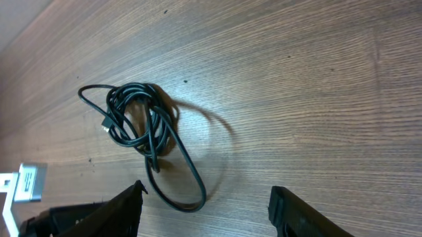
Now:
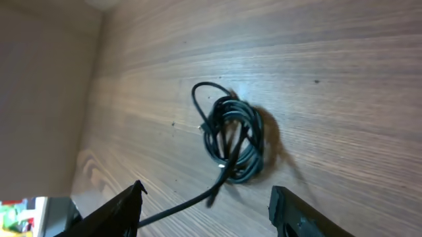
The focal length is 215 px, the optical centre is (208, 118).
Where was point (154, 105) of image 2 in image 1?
[67, 147]
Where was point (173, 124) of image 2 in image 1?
[90, 159]
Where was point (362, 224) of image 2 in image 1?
[251, 186]
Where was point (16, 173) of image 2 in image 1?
out of view
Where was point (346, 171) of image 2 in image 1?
[228, 148]
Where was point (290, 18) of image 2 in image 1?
[153, 33]
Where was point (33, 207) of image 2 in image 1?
out of view
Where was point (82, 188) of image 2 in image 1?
out of view
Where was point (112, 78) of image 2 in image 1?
[18, 134]
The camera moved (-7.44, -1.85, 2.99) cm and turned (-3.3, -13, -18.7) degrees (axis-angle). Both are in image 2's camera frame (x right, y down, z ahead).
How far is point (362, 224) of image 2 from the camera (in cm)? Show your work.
Match in image 1: (251, 186)
Lens distortion: small
Without the rotation = (251, 186) rotated by (3.3, 13, 18.7) degrees = (279, 195)
Disparity in x = 279 - 362 = -83 px
Pixels from centre = 279 - 208 = 71 px
Depth = (focal length * move right - pixels from centre * move ahead) / disparity = (215 * (-7.44) - 71 * 2.99) / (-83) = (-1599.6 - 212.29) / (-83) = -1811.89 / (-83) = 21.8 cm
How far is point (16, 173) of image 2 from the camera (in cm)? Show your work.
Match in image 1: out of view, so can't triangulate
Depth by eye ≈ 77.4 cm
